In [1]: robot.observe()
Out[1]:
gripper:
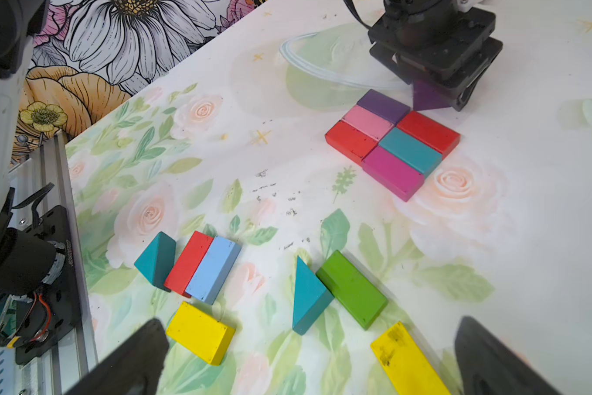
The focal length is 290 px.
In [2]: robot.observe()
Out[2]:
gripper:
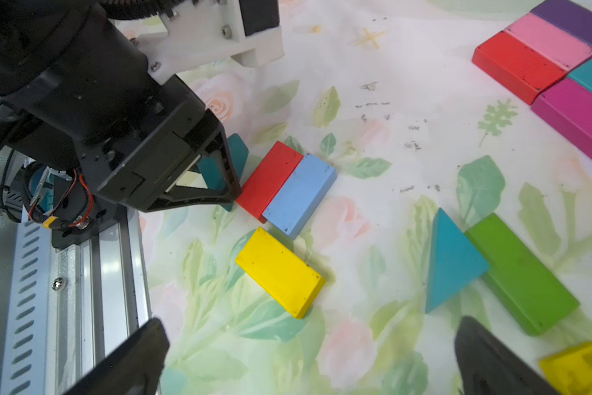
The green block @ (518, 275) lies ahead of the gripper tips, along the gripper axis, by 6.1 cm.
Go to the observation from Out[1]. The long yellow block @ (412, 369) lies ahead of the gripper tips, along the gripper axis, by 6.4 cm.
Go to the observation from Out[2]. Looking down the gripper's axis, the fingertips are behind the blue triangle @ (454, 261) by 6.3 cm.
